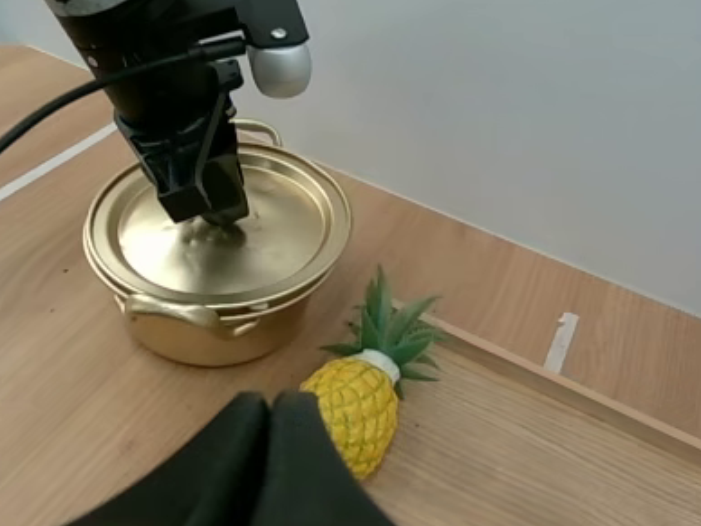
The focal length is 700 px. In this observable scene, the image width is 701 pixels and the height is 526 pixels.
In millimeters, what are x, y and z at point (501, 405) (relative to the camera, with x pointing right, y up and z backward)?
(99, -93, -462)

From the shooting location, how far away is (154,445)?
41.8cm

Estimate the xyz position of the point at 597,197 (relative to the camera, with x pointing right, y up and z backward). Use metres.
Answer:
(0.194, 0.052, -0.549)

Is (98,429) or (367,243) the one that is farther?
(367,243)

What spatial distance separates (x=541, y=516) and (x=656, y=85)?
0.971 feet

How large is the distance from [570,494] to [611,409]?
67mm

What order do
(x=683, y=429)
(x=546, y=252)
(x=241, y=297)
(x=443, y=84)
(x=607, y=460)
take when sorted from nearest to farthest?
1. (x=241, y=297)
2. (x=607, y=460)
3. (x=683, y=429)
4. (x=443, y=84)
5. (x=546, y=252)

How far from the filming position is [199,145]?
36.5 cm

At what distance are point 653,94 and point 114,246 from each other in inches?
14.87

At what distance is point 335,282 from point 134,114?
0.23 m

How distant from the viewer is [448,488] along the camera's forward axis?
41.2 cm

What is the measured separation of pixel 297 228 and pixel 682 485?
291 mm

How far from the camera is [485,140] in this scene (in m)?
0.56

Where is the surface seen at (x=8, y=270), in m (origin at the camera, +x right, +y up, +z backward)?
(-0.249, -0.005, -0.508)

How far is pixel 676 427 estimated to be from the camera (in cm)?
47.7

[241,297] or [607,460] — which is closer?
[241,297]

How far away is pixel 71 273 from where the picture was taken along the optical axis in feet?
1.69

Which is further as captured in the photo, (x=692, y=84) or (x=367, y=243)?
(x=367, y=243)

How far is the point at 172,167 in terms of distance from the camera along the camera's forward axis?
0.36 metres

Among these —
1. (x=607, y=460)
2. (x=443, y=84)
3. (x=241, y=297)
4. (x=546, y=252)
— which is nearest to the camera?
(x=241, y=297)

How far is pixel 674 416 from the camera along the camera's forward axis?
0.48 meters

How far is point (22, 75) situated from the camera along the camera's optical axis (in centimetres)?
71.2

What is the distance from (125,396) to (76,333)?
6.5cm
